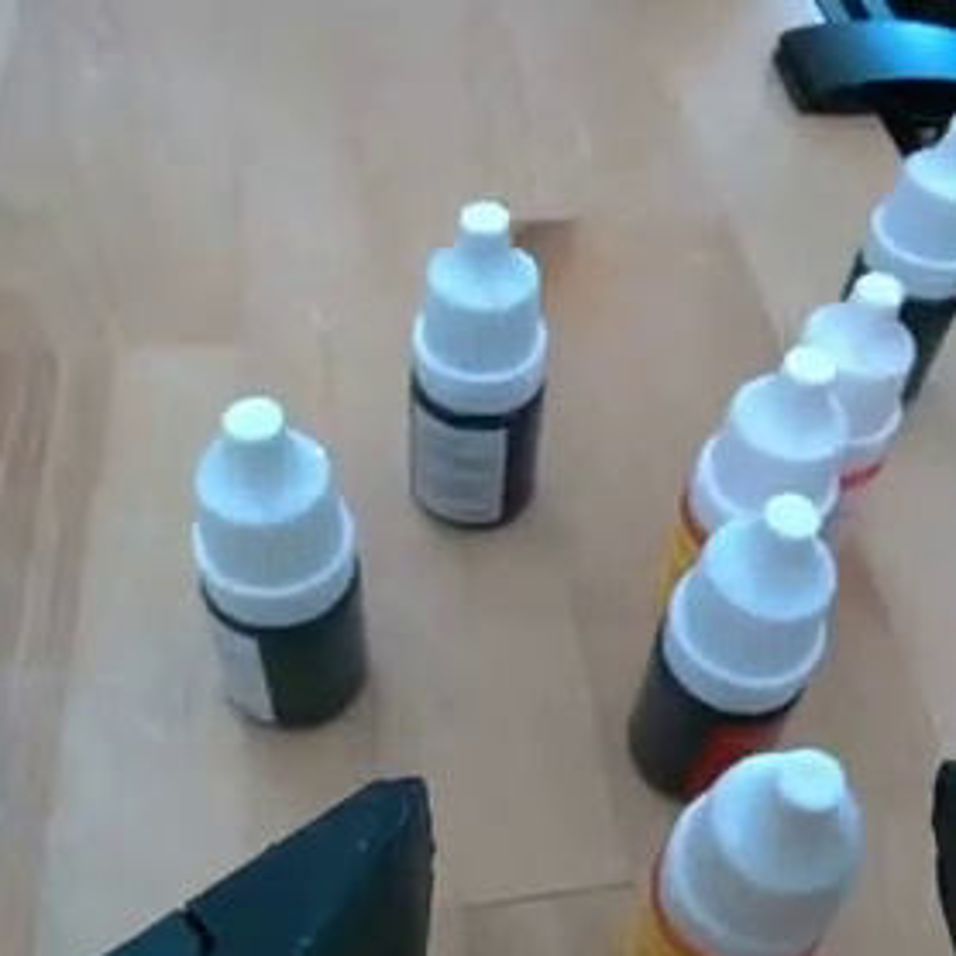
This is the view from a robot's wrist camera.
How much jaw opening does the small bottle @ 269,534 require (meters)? approx. 0.017 meters
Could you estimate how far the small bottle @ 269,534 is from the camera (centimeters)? approx. 11.7 centimeters
